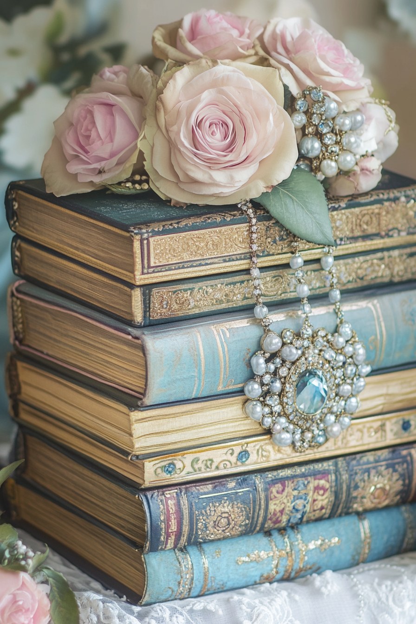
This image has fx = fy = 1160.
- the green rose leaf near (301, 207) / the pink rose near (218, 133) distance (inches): 2.4
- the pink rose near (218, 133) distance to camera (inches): 23.8
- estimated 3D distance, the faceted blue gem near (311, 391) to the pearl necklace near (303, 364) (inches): 0.6
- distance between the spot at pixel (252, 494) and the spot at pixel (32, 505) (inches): 6.1
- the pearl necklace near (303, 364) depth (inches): 24.8
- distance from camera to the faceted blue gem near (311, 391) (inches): 24.9
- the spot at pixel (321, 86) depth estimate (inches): 25.4
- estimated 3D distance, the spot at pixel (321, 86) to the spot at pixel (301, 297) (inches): 4.7
